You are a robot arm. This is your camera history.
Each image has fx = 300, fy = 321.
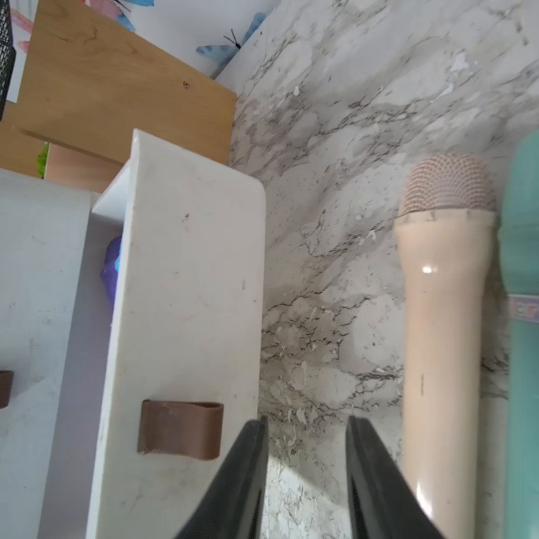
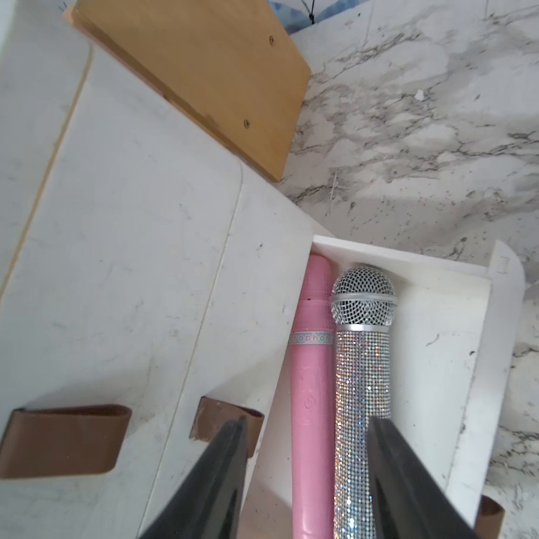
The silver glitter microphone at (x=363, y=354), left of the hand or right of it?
Right, judging by the image.
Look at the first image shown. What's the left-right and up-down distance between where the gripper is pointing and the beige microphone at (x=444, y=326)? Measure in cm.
I'd say 6.6 cm to the right and 0.3 cm up.
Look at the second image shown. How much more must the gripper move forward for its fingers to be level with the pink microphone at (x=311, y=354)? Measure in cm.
The pink microphone at (x=311, y=354) is 12.2 cm ahead.
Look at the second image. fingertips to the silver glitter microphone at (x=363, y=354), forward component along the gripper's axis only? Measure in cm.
Approx. 10.2 cm.
